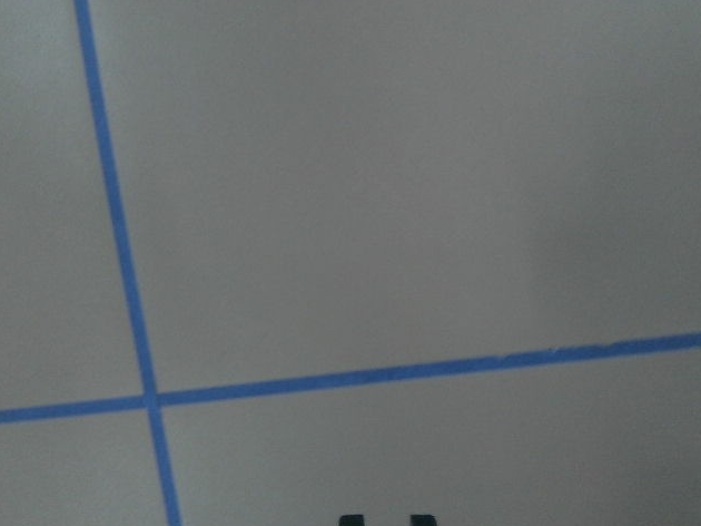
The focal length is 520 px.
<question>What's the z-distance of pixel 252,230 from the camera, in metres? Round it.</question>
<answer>0.32 m</answer>
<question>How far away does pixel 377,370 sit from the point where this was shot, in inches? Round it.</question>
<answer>13 in</answer>
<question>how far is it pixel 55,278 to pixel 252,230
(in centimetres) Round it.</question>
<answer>13 cm</answer>
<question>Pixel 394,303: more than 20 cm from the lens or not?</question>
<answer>yes</answer>
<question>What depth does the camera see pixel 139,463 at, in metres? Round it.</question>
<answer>0.34 m</answer>
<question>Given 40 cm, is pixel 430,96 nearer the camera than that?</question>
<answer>yes</answer>
